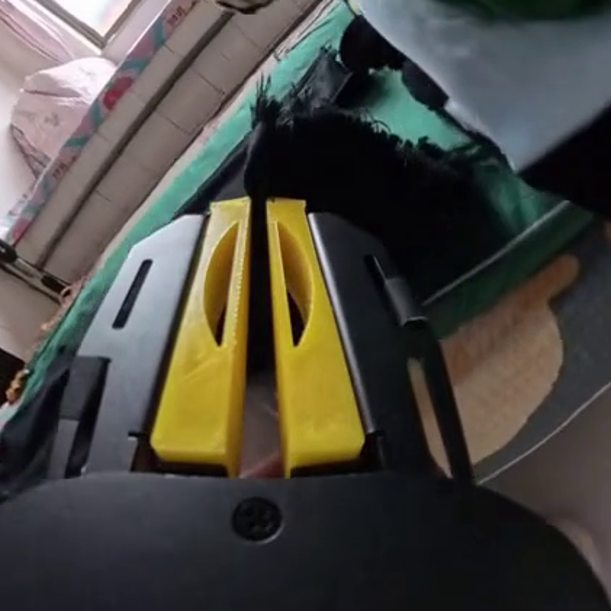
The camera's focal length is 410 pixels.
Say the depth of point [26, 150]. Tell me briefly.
Roughly 8.8 ft.
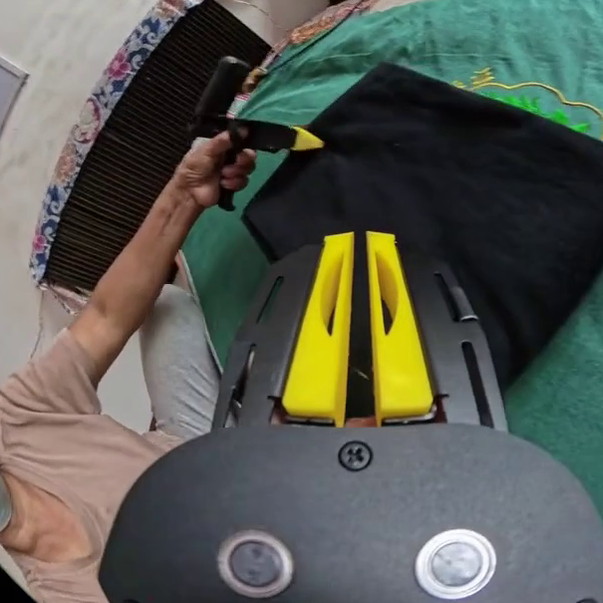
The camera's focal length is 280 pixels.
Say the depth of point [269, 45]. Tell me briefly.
Roughly 3.6 ft.
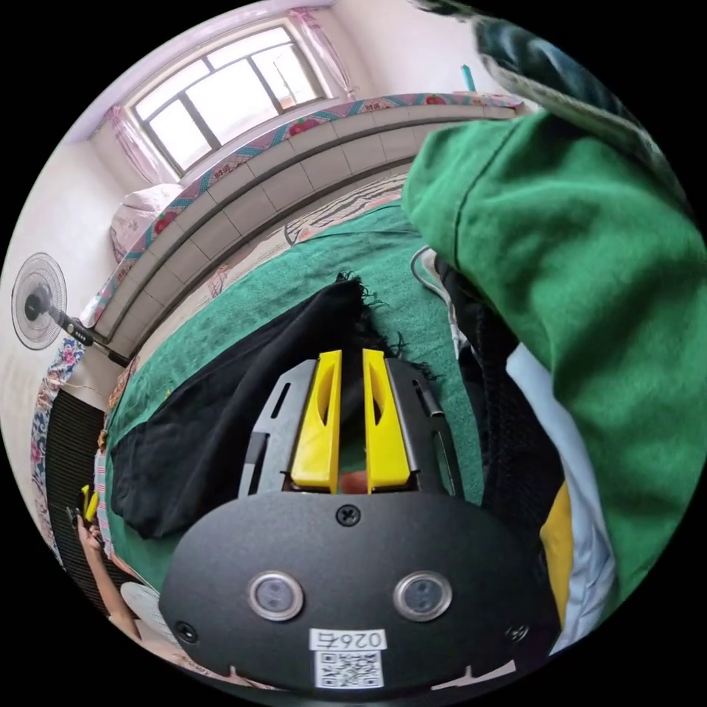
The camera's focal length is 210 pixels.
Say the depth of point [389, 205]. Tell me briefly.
Roughly 1.6 ft.
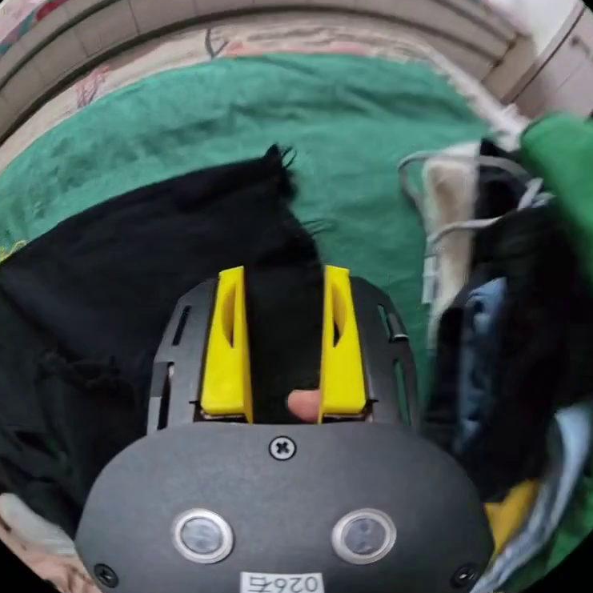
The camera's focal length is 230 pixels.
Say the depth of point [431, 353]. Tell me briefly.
Roughly 0.7 ft.
